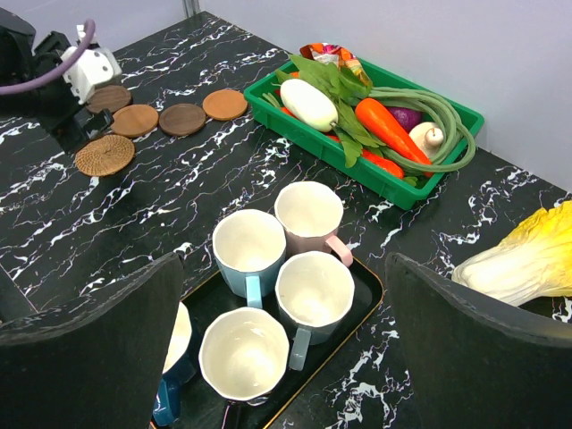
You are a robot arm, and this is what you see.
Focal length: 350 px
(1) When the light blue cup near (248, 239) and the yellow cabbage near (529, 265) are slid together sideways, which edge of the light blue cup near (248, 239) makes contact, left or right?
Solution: Right.
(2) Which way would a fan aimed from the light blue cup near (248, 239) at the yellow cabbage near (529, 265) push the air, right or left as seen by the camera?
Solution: Right.
